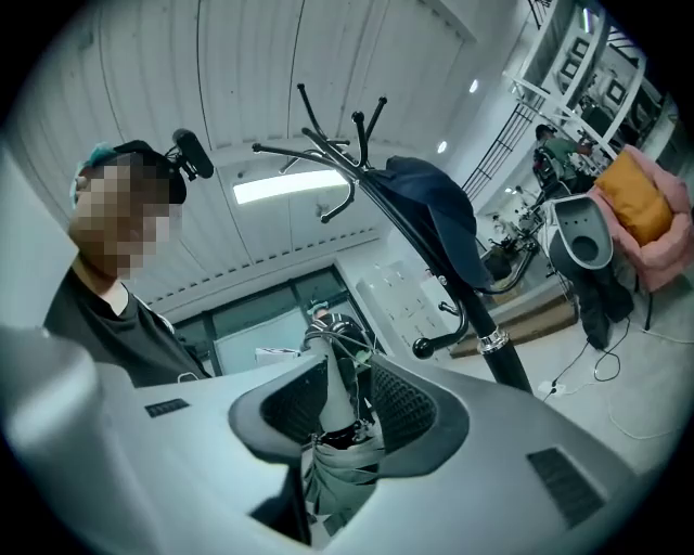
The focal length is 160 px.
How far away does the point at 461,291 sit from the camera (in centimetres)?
19.9

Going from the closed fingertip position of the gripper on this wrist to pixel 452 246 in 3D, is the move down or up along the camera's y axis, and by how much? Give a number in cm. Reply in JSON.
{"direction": "up", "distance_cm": 8.9}

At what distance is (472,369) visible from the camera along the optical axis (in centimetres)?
157.1

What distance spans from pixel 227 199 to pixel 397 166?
6.210 feet

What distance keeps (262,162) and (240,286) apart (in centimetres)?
193.2

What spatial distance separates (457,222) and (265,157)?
5.899 feet

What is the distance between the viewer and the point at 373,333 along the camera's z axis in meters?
2.685

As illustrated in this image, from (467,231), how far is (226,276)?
299.1cm

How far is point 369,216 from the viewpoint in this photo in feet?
9.867

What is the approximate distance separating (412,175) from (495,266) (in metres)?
3.161

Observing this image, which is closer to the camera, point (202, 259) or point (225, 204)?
point (225, 204)

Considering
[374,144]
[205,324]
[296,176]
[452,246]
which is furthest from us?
[205,324]

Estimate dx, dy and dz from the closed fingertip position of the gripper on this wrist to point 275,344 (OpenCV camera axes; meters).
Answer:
(-1.136, 1.065, 2.328)

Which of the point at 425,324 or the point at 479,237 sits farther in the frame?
the point at 479,237

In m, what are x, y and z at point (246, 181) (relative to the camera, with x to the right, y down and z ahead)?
(-0.822, -0.777, 1.123)

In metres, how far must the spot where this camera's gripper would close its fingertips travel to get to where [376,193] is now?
0.270

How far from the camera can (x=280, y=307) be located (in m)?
2.760

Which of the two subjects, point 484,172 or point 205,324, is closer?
point 205,324

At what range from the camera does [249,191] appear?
1195 millimetres

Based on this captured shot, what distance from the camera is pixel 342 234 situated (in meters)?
3.094

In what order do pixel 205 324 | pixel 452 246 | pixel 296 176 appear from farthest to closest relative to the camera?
pixel 205 324, pixel 296 176, pixel 452 246

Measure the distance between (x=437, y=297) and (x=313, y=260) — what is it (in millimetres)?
2247

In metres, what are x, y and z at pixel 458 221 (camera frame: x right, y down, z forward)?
(0.145, -0.070, 0.183)

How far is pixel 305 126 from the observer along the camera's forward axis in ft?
3.947

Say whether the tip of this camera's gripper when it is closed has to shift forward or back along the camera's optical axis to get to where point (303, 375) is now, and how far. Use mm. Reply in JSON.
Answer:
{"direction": "back", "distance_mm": 30}

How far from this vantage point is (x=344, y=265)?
9.881ft

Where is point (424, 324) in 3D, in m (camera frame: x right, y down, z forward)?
(1.171, 0.737, 2.266)
